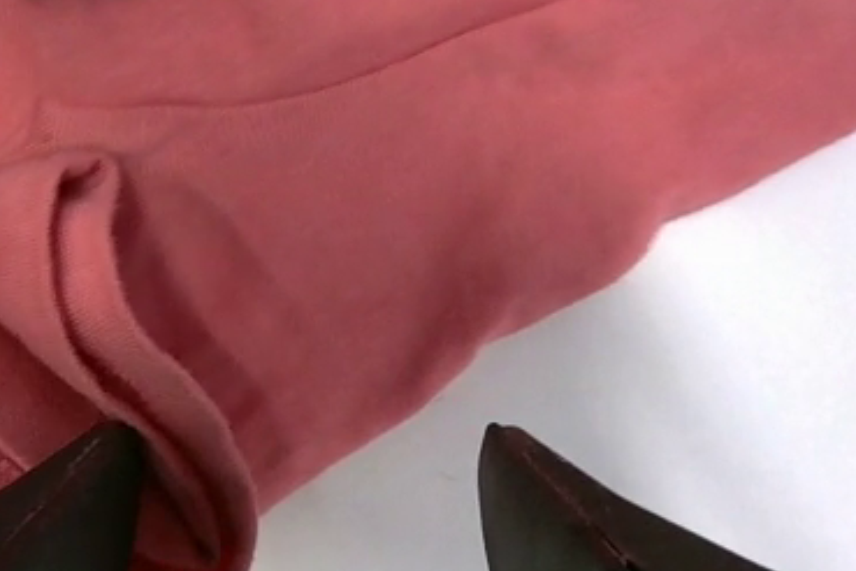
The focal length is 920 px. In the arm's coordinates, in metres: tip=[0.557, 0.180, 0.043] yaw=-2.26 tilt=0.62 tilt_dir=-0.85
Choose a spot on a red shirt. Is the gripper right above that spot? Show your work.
Red shirt: pixel (383, 63)
Going straight down, the gripper lands at: (291, 390)
Offset right in the picture ≈ 0.016 m
Offset up in the picture ≈ 0.060 m
Picture right, in the arm's axes = (cos(yaw), sin(yaw)) = (cos(-2.26), sin(-2.26)) = (-0.636, -0.772)
Picture up, in the arm's axes = (-sin(yaw), cos(yaw)) = (0.772, -0.636)
Move = offset right · picture right + offset up · picture up = 0.016 · (-0.636, -0.772) + 0.060 · (0.772, -0.636) = (0.036, -0.051) m
New position = tip + move = (0.557, 0.180) + (0.036, -0.051) = (0.593, 0.129) m
Distance to move = √(0.036² + (-0.051)²) = 0.062 m
Lined up (within 0.02 m)? 0.062 ≥ 0.02, so no
